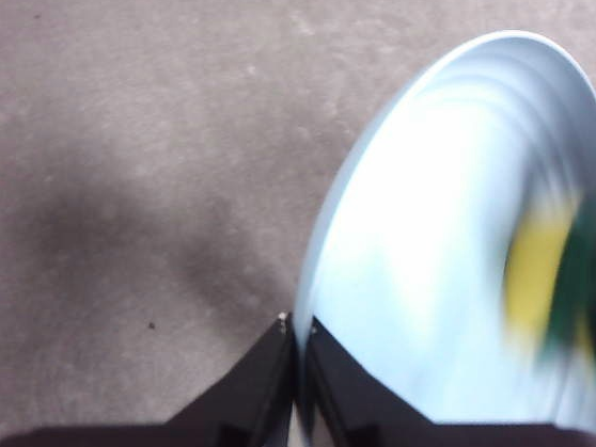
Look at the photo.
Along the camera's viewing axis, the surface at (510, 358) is 193 millimetres out.
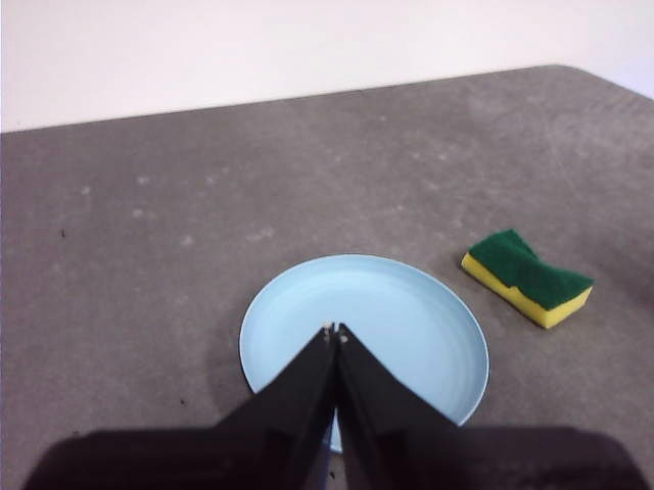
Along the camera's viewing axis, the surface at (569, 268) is 502 millimetres out.
